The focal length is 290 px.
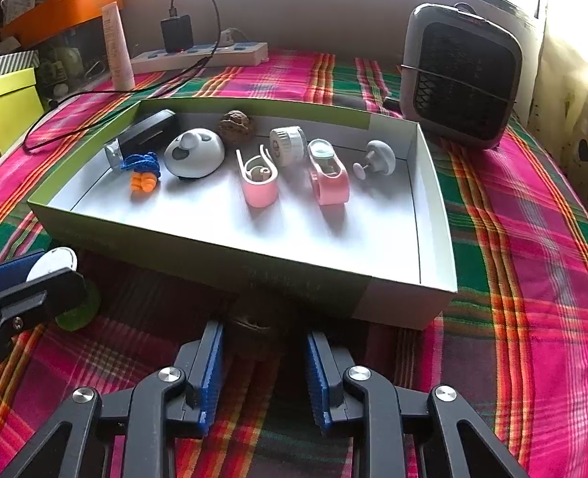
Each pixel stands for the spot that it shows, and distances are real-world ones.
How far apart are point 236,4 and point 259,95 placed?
0.341 meters

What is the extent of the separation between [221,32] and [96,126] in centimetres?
26.3

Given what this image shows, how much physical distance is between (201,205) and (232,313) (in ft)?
0.297

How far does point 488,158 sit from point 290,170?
211 millimetres

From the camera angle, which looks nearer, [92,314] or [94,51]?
[92,314]

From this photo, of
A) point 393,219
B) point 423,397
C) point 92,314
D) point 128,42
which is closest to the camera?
point 423,397

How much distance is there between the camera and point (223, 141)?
205 mm

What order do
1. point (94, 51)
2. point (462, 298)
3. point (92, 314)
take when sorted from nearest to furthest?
point (92, 314), point (462, 298), point (94, 51)

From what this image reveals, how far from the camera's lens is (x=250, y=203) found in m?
0.174

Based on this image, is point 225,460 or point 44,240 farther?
point 44,240

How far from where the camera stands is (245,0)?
0.423 m

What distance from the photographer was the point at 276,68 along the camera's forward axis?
0.372m

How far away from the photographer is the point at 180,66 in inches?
15.36

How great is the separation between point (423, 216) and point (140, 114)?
0.247 m

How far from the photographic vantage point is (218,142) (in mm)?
197

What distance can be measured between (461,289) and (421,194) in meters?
0.063

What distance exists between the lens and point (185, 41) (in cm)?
39.0

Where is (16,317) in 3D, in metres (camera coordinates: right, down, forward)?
(-0.100, 0.028, 0.066)

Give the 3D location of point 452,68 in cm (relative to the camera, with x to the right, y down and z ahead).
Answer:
(14.7, -15.0, 19.9)

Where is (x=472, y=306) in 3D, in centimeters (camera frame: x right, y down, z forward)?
(10.0, 3.6, 13.6)

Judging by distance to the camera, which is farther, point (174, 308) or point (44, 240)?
point (44, 240)

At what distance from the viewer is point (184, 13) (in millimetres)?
438

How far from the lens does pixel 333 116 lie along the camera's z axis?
20.5cm
